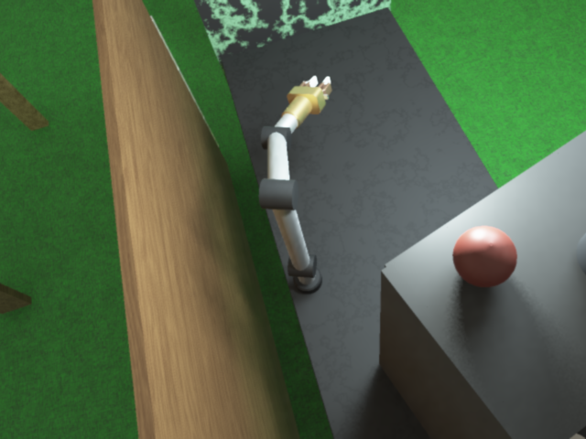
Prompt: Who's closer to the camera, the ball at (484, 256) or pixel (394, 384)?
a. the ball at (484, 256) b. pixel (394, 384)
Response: a

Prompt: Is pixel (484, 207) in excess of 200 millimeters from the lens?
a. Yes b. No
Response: a

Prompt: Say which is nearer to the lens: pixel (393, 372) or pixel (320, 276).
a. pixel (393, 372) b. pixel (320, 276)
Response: a

